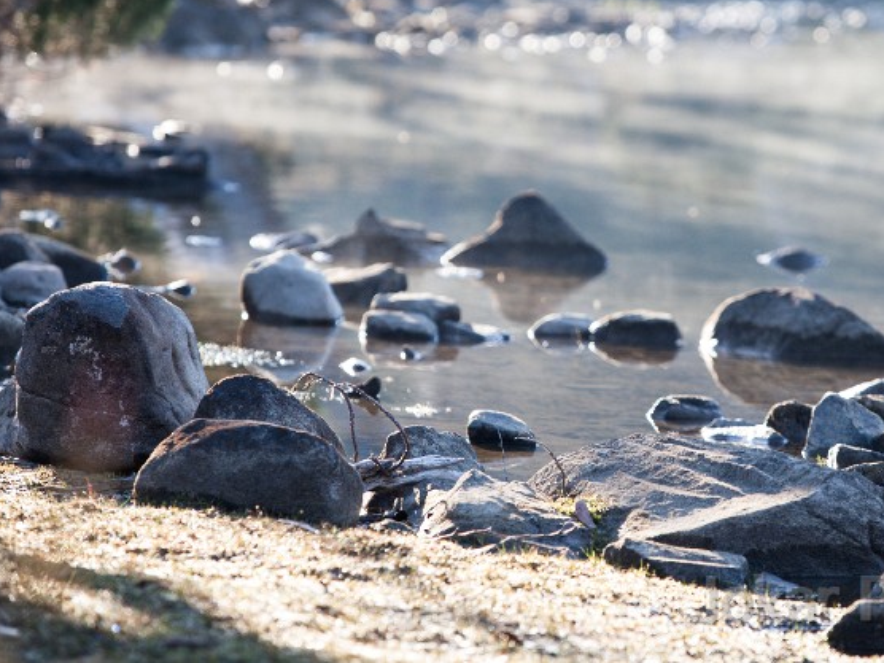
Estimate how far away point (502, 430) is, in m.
18.516
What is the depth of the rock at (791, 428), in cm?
1953.1
